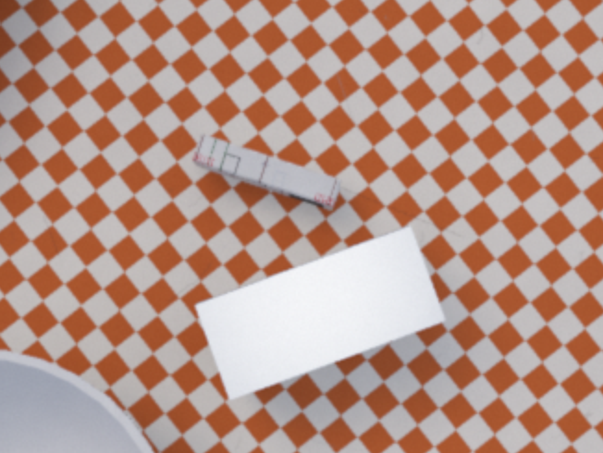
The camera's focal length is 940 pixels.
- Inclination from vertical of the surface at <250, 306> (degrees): 90
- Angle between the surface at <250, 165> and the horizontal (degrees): 1
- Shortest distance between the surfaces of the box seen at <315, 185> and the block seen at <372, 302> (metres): 0.016
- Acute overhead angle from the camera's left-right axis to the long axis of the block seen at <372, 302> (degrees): 20
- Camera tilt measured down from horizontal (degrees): 86
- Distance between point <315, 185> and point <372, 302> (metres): 0.051
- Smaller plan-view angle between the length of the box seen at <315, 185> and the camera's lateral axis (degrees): 18
